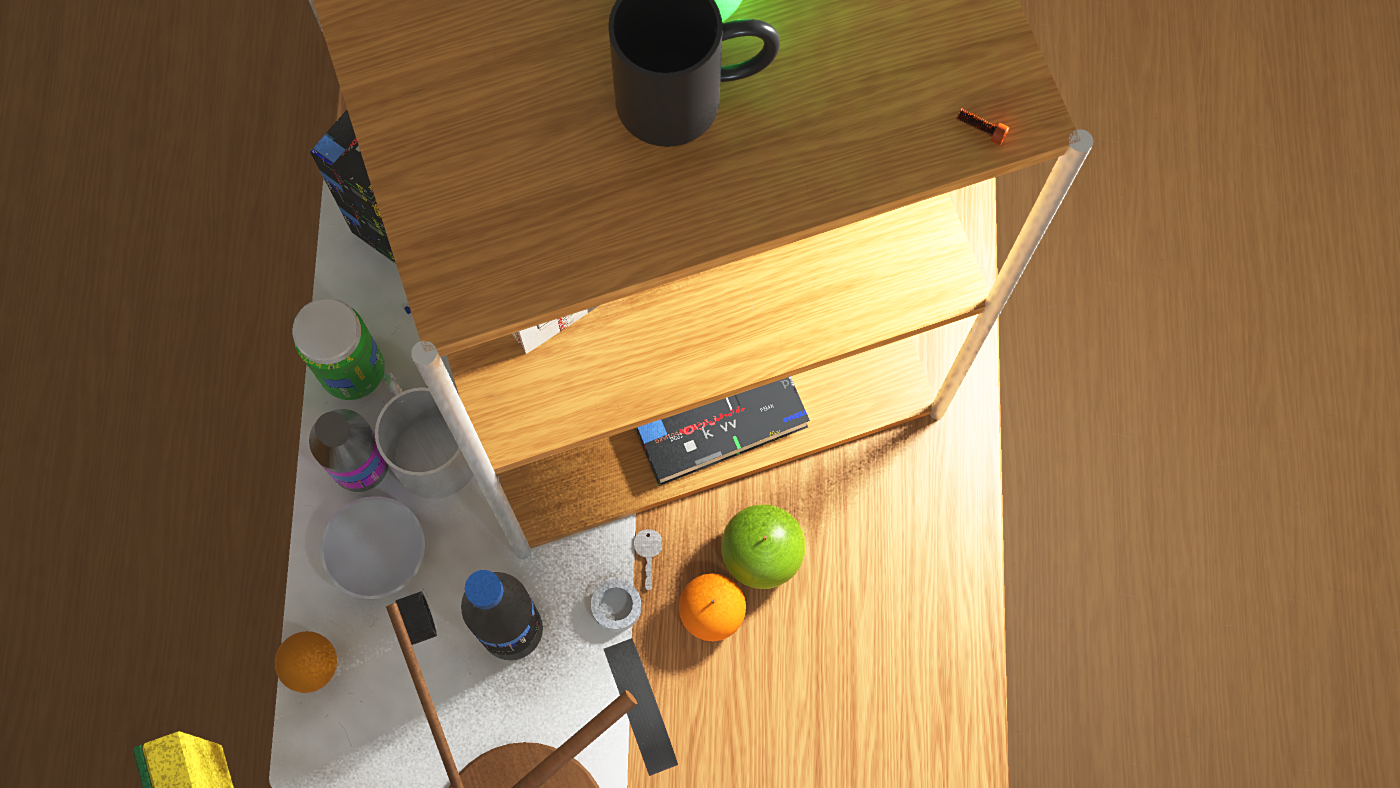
Judge whether the mug near (676, 48) lies more than 0.78 m away from the camera.
Options: Yes | No

Yes

Tell me the distance between the camera and pixel (285, 685).
Options: 3.36 m | 0.71 m | 1.54 m | 7.32 m

1.54 m

How much distance separates the camera from pixel (889, 309)?
Options: 1.34 m | 2.27 m

1.34 m

